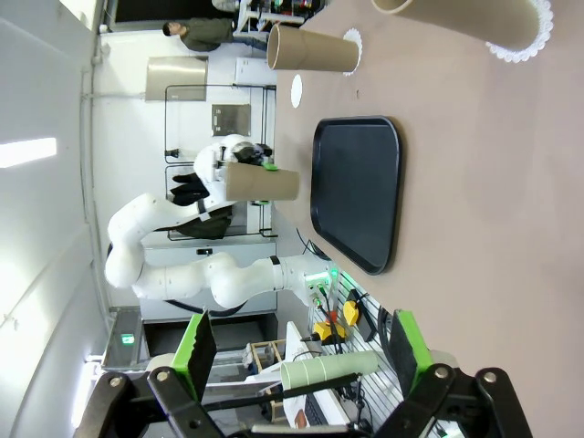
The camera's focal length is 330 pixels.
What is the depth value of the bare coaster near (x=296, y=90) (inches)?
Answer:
It's 35.4 in away.
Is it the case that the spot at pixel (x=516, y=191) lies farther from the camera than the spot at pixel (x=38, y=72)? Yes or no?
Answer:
no
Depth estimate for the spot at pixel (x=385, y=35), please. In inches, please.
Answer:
18.2 in or so.
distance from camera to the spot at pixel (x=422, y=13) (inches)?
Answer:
Estimated at 7.8 in.
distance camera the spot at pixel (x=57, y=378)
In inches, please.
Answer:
Roughly 85.8 in from the viewpoint.
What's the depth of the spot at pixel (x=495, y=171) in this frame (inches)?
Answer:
Its depth is about 12.0 in.
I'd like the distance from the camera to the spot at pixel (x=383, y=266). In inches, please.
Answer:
It's roughly 20.0 in from the lens.
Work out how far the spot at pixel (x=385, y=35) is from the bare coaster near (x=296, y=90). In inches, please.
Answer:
Somewhere around 18.4 in.
